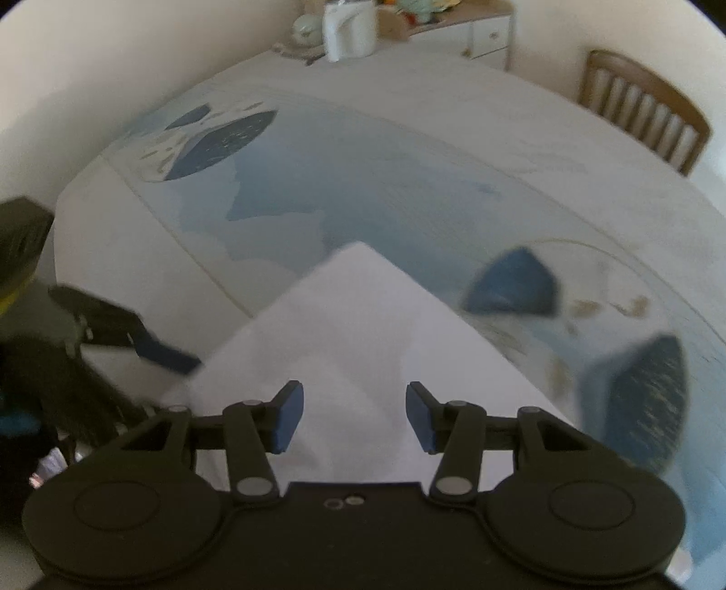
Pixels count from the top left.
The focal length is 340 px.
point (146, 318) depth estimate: 0.295 m
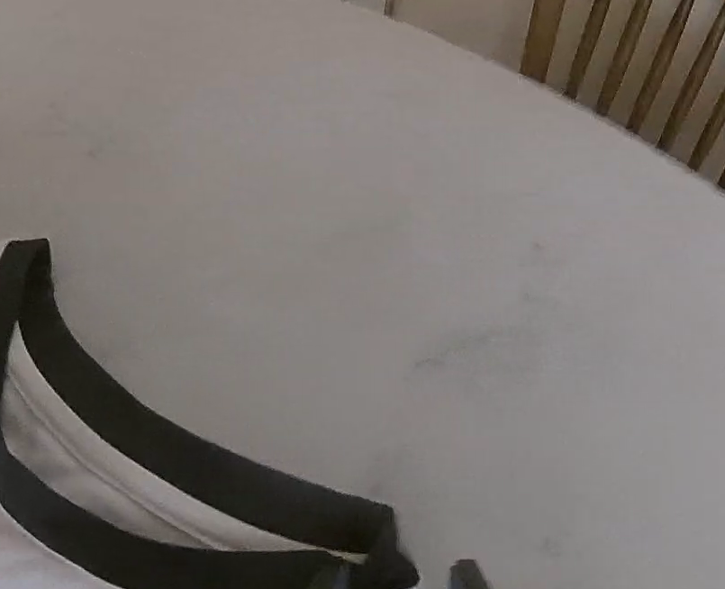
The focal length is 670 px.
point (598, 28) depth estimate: 0.844 m
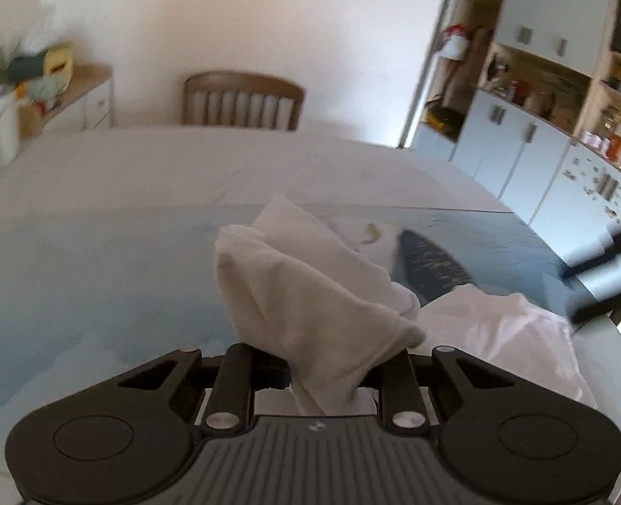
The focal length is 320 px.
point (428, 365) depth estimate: 0.088 m
